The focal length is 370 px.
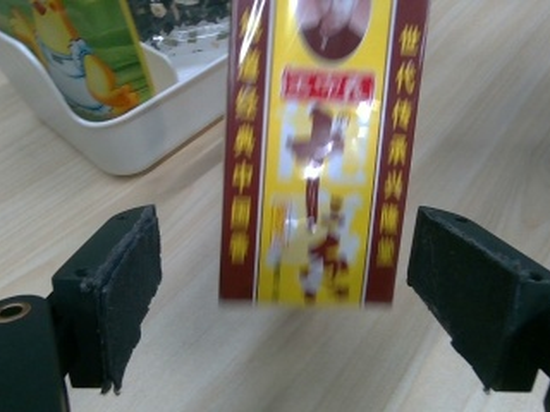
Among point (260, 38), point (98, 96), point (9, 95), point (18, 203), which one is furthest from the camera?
point (9, 95)

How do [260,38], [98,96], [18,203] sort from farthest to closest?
[18,203], [98,96], [260,38]

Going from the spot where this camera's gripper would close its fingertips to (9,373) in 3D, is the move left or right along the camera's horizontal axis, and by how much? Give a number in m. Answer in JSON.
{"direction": "left", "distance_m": 0.037}

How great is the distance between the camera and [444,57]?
1.036 feet

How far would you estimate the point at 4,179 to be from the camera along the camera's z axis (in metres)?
0.234

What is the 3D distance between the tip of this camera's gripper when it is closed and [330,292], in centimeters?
2.7

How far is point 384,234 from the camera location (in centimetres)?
11.2

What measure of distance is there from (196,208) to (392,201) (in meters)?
0.133

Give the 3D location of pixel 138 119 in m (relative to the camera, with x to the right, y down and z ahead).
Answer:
(-0.075, -0.047, 0.200)

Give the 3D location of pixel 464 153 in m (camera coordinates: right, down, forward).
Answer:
(0.122, -0.034, 0.248)

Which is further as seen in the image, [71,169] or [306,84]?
[71,169]

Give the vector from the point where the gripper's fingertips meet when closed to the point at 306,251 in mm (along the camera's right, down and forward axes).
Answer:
(7, 7, 7)

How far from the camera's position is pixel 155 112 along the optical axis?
206 millimetres

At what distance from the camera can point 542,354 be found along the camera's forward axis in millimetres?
74

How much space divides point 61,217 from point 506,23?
15.83 inches

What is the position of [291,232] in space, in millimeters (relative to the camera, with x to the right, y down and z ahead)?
(5, 9, 120)

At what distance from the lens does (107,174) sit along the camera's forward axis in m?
0.237

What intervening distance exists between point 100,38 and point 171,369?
0.524 feet

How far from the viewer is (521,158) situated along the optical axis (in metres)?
0.245

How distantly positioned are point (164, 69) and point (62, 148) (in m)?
0.103

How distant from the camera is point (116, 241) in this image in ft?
0.244

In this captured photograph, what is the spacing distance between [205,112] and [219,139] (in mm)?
22

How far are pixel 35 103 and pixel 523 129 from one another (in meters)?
0.325

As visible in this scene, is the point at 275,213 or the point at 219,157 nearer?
the point at 275,213

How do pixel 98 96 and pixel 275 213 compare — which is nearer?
pixel 275 213

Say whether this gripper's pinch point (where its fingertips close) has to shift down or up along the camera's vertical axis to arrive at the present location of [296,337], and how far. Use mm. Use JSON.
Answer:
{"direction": "down", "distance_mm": 54}

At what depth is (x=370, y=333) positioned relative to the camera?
176mm
